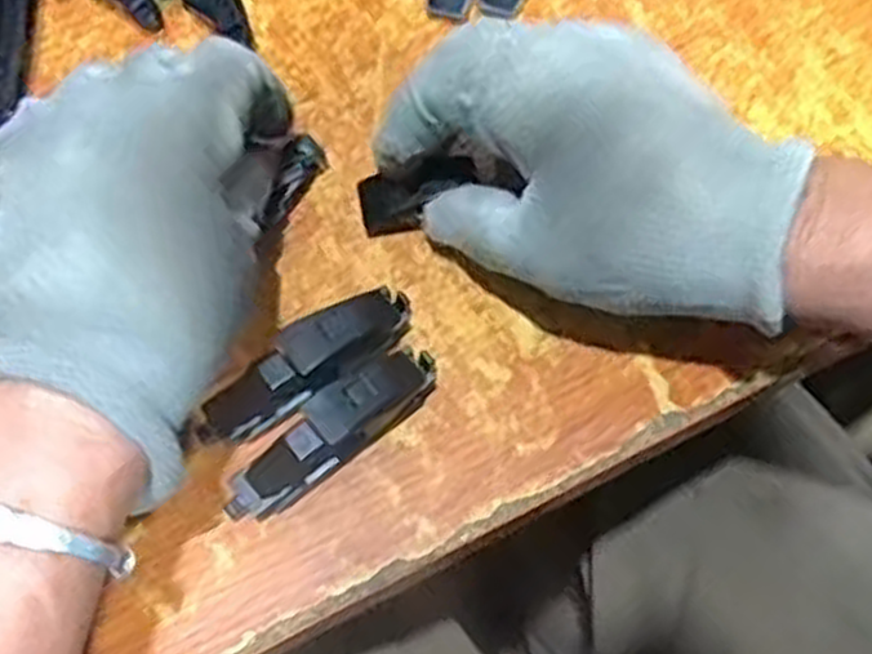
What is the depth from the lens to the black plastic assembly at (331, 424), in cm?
34.0
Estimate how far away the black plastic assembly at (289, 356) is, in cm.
34.7
